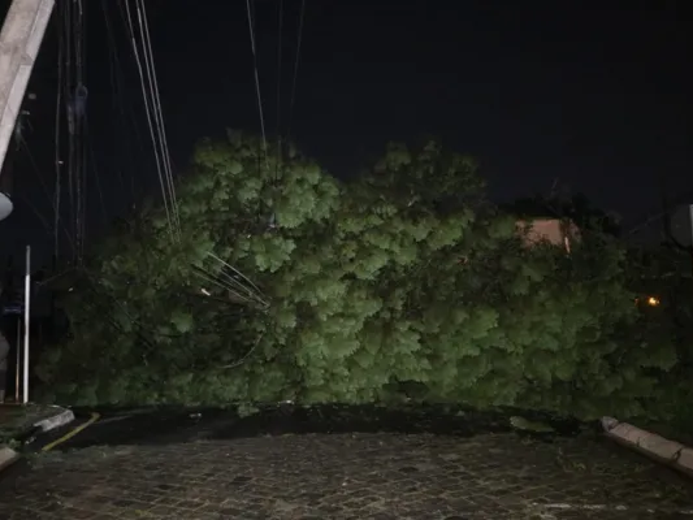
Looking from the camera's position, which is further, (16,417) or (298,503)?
(16,417)

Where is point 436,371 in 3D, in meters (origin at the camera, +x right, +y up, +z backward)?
(1.67, -2.08, -13.77)

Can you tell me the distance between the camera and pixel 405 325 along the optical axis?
13698mm

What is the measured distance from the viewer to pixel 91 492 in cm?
709

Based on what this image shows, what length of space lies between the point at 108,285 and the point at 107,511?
9530 millimetres

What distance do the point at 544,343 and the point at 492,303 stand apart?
4.08 ft

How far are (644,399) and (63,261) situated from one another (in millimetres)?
13210

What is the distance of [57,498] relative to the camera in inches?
271

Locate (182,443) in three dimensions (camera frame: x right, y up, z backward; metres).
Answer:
(-2.24, -2.51, -9.85)

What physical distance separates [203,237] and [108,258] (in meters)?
2.61

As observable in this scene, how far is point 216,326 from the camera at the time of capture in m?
15.2

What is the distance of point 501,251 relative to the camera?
14208mm

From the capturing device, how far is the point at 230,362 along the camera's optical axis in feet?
49.1

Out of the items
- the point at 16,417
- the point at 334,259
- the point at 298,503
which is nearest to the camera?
the point at 298,503

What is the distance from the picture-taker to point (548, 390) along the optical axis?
1337cm

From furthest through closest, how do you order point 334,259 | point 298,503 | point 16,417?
point 334,259 → point 16,417 → point 298,503

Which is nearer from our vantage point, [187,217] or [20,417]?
[20,417]

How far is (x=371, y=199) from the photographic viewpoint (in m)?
14.1

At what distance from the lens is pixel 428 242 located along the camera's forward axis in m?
14.1

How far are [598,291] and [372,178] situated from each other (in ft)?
15.3

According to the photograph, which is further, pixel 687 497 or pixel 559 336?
pixel 559 336

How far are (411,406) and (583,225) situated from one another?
4.71m

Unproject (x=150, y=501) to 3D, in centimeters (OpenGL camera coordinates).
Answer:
(-184, -226, -675)
